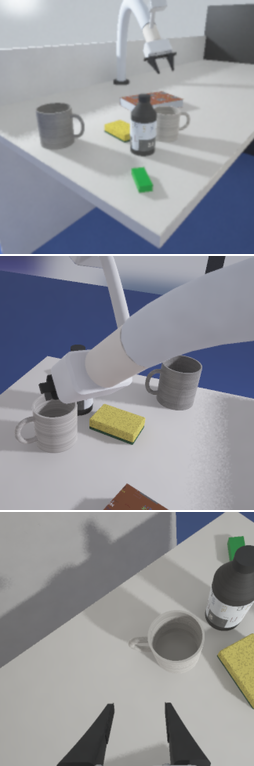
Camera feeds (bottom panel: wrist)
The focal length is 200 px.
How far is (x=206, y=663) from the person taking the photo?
315mm

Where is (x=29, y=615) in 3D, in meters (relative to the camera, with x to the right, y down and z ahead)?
(-0.296, -0.071, 0.653)

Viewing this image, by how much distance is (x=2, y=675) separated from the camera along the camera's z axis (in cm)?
41.2

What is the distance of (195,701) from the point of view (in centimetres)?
30.0

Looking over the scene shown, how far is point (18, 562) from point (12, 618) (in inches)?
7.33

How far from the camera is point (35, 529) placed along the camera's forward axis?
18.60 inches

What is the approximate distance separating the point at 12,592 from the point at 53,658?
0.924 ft

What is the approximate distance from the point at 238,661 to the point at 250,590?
0.110 m

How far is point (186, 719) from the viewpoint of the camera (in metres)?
0.295

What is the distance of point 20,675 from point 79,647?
12.2cm

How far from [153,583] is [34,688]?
0.301 metres

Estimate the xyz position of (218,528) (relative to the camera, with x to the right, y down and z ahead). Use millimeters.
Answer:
(200, -240, 402)

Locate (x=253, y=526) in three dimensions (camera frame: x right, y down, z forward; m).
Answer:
(0.269, -0.239, 0.381)

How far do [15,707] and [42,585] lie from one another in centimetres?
34.9

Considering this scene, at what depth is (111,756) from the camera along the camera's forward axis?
1.010 feet

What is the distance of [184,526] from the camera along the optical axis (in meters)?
1.458

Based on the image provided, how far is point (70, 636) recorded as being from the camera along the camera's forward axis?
403 millimetres

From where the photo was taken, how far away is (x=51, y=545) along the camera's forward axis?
1.700 feet
